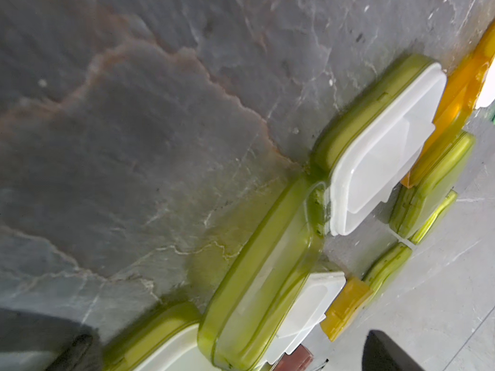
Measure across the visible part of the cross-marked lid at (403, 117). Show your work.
Real span ≈ 6.4 cm
Edge pixels: (327, 195), (445, 75)
Span in pixels = √((445 − 327)² + (195 − 75)²) = 168 px
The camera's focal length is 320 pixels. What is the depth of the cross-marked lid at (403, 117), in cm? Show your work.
Distance from the camera = focal length × real span ÷ span in pixels = 320 × 6.4 ÷ 168 = 12.2 cm
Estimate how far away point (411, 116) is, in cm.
12.5
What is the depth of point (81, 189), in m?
0.07
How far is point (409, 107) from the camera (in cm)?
11.8
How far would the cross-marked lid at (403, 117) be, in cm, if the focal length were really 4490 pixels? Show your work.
Distance from the camera = focal length × real span ÷ span in pixels = 4490 × 6.4 ÷ 168 = 171.0 cm
